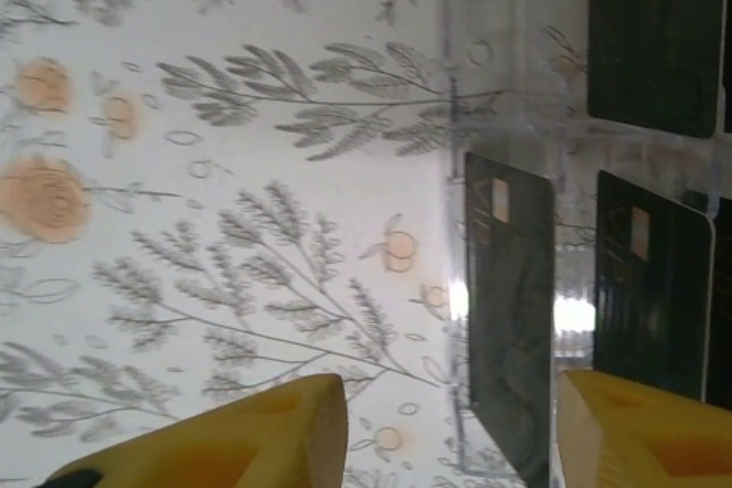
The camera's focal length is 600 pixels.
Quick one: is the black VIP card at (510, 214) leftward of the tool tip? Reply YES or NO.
NO.
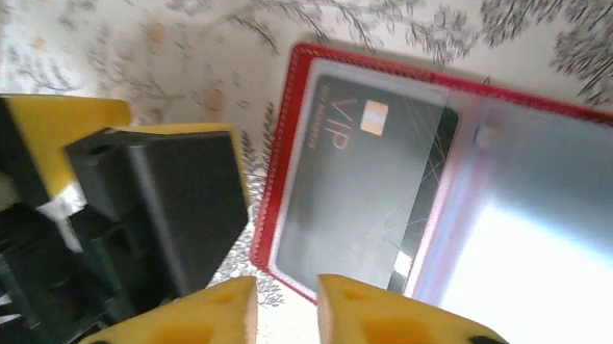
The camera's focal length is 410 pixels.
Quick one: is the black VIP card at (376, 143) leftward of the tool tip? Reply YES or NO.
NO.
